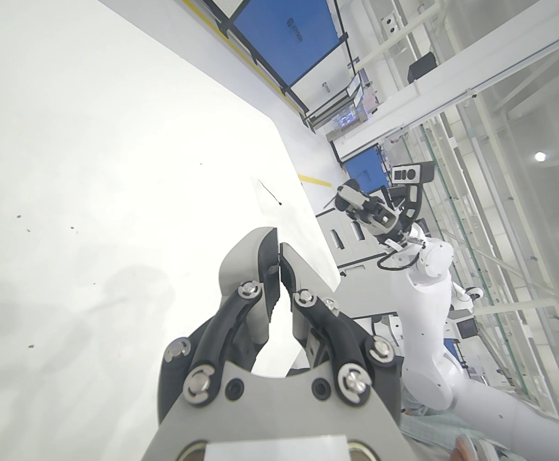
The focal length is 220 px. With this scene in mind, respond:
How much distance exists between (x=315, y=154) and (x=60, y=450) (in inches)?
141.66

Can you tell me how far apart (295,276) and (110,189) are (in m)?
0.221

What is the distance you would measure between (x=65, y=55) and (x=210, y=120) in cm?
21.7

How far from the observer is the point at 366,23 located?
3.115m

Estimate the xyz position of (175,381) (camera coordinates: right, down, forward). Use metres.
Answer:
(-0.034, 0.049, 0.063)

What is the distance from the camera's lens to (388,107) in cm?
318.3

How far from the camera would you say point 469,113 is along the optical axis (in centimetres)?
318.4

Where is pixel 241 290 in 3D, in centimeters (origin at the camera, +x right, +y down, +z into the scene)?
(-1.8, 2.8, 9.4)

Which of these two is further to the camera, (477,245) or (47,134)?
(477,245)

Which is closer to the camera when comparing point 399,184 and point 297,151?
point 399,184

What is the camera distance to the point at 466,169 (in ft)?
11.732

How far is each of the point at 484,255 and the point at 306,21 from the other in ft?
14.520

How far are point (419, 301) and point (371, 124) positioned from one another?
369.0 centimetres

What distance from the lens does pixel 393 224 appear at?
0.370m

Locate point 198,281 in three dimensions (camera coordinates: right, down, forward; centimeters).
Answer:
(-10.3, 6.4, 25.9)

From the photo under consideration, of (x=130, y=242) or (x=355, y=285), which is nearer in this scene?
(x=130, y=242)

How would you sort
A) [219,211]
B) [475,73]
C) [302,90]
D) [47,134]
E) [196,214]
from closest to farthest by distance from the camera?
[47,134], [196,214], [219,211], [475,73], [302,90]

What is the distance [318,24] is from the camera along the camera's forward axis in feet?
7.573

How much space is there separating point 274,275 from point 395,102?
3.900 meters

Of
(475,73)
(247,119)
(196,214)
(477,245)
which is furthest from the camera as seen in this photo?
(477,245)

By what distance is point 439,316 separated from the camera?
0.385m

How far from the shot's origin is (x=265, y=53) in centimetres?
248.2

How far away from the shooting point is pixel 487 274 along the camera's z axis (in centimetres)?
369.7
